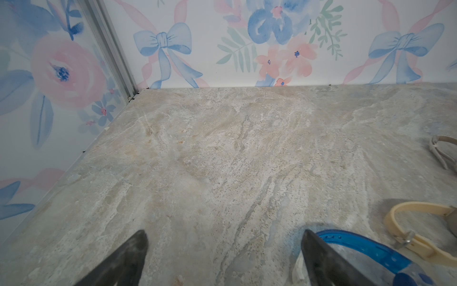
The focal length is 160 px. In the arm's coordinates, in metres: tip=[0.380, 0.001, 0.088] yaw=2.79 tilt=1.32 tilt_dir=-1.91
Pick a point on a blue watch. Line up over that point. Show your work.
Blue watch: at (358, 244)
Where the gripper would land: (230, 273)
Error right in the picture ≈ 0.113 m
Error up in the picture ≈ 0.012 m
Picture right, in the arm's axes = (cos(yaw), sin(yaw)) = (cos(2.79), sin(2.79)) = (-0.939, 0.344)
Picture up, in the arm's axes = (-sin(yaw), cos(yaw)) = (-0.344, -0.939)
Move = error right × picture right + error up × picture up = 0.113 × (-0.939, 0.344) + 0.012 × (-0.344, -0.939) = (-0.110, 0.028) m
Goal = tip + move = (0.380, 0.001) + (-0.110, 0.028) = (0.270, 0.029) m
Length of the move = √((-0.110)² + 0.028²) = 0.114 m
Lined up before moving (within 0.02 m)? 0.114 ≥ 0.02, so no
